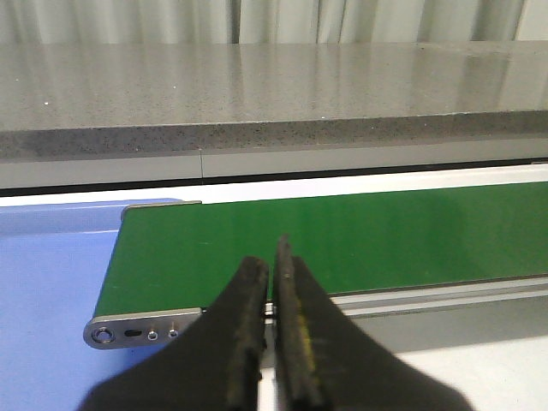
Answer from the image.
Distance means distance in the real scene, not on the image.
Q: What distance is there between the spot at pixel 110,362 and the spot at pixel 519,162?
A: Roughly 66.3 cm in a straight line.
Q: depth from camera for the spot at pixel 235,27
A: It's about 112.8 cm away.
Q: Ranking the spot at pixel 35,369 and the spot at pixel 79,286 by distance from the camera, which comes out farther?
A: The spot at pixel 79,286, I'd say.
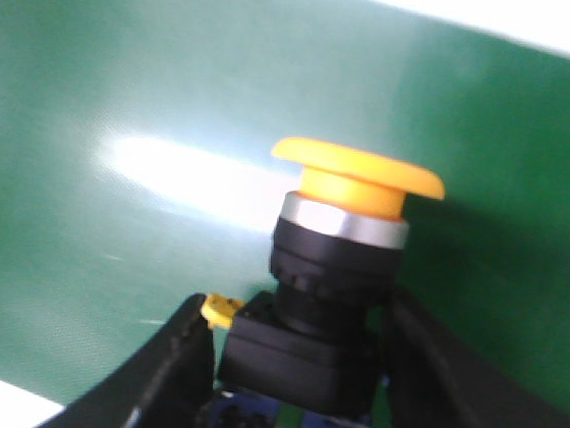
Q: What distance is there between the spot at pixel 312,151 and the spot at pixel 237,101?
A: Roughly 6.8 cm in a straight line.
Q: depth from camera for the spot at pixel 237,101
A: It's about 16.3 cm away.
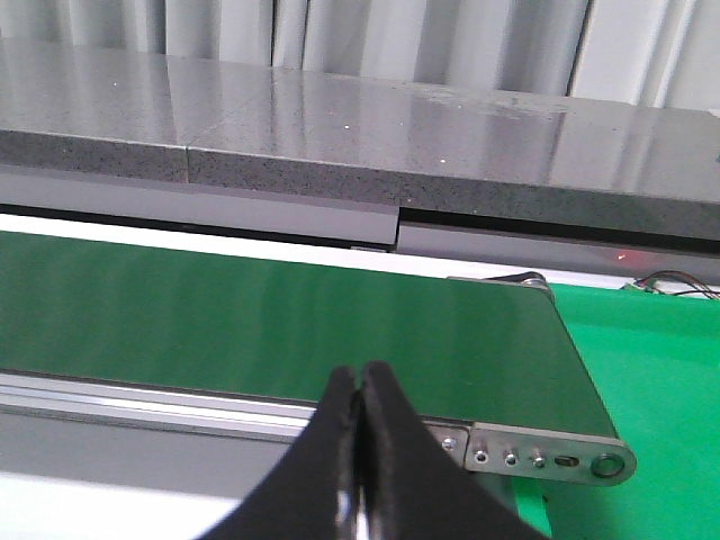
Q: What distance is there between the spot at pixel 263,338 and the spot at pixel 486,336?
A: Roughly 13.8 cm in a straight line.
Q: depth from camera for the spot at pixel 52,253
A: It's about 39.3 cm away.
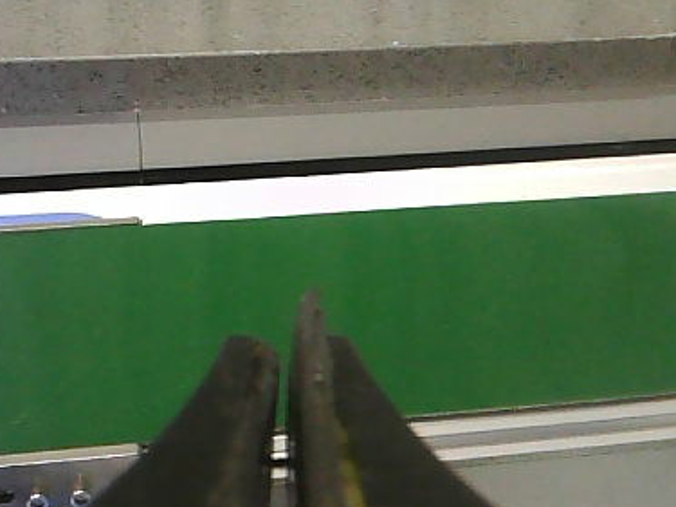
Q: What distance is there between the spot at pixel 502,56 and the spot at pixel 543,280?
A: Roughly 25.2 cm in a straight line.
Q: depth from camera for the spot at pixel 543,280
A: It's about 40.7 cm away.
